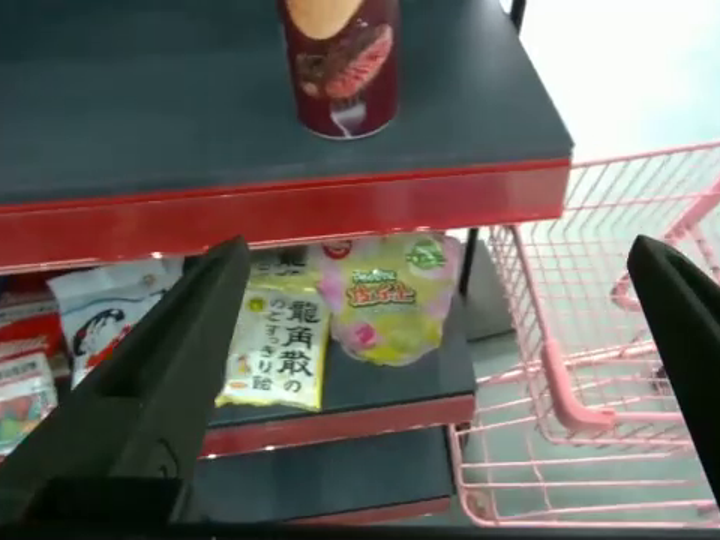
estimated depth of point <354, 162> (inches): 11.4
est. distance point <230, 263> to point <114, 177> (inches): 8.6
camera proximity point <230, 263> vs point <257, 140>: point <230, 263>
more remote of point <273, 201> and point <438, 434>: point <438, 434>
point <314, 507> z distance from camera (inches): 37.2
depth at point <114, 177> (inches): 11.5
d(point <438, 434>, point <314, 507>) (inches): 10.9
point <257, 140>–point <273, 201> distance (inches): 1.7
